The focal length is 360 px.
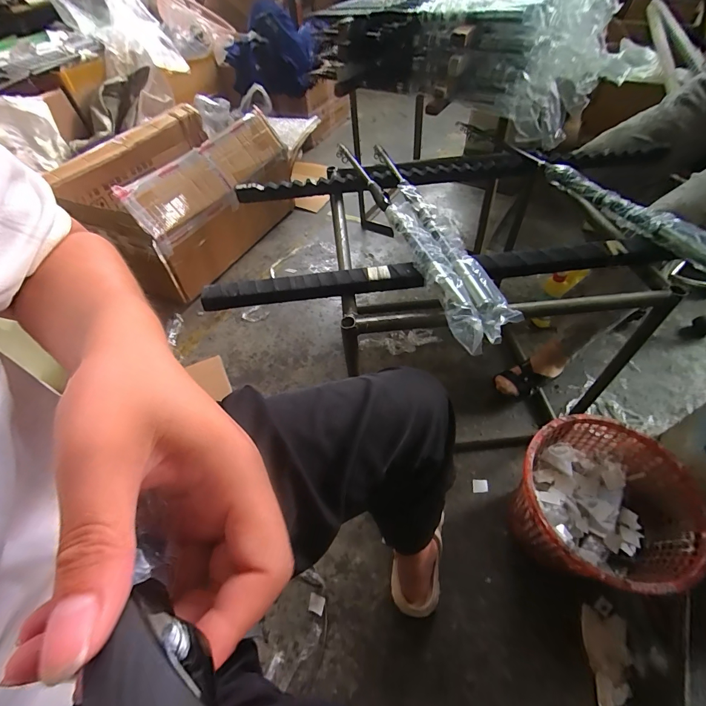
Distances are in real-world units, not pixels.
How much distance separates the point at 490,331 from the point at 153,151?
154.1 centimetres

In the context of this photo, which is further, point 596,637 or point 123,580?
point 596,637

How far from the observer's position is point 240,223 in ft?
4.759

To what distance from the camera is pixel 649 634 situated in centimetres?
67.4

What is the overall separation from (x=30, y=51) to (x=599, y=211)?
2024 millimetres

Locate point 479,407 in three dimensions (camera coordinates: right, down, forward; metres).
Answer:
(0.351, 0.151, 0.993)

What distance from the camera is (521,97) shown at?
35.39 inches

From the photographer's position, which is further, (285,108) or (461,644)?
(285,108)

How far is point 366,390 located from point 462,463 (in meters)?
0.569

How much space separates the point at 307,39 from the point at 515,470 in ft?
6.238

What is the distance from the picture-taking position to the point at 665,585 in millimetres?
520

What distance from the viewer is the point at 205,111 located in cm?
164.9

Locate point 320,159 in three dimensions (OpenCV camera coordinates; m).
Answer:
(-0.190, -1.116, 2.058)

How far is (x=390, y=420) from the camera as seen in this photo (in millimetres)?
445

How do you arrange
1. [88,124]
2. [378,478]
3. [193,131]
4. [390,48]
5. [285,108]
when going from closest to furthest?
[378,478]
[390,48]
[88,124]
[193,131]
[285,108]

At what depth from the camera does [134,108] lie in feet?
4.529

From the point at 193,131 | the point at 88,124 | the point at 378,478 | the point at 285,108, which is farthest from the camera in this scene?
the point at 285,108

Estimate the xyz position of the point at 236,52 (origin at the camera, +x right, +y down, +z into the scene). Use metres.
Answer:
(-0.561, -1.448, 1.719)

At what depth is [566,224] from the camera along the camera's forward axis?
1.335 meters

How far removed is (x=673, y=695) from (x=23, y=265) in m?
1.054

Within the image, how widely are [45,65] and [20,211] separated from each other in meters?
1.764

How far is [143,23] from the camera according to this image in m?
1.471
